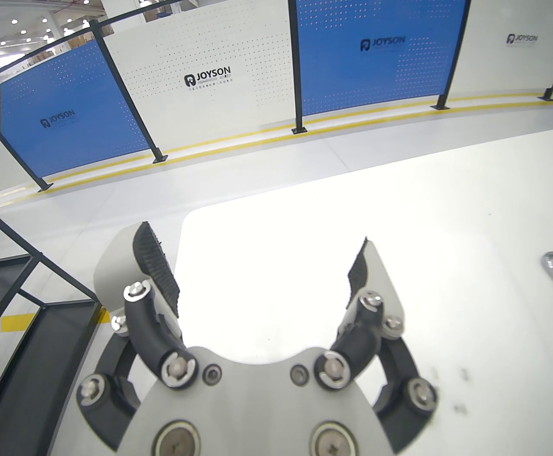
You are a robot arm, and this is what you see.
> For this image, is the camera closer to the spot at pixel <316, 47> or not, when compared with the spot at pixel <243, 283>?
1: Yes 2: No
2
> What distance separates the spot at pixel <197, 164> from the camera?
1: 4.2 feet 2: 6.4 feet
2
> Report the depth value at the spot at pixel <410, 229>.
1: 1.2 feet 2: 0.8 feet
2
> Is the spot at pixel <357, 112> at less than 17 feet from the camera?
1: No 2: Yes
2
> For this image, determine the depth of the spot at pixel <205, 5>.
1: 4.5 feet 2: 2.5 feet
1
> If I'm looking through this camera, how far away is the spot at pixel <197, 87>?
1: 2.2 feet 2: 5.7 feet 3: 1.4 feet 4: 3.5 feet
2
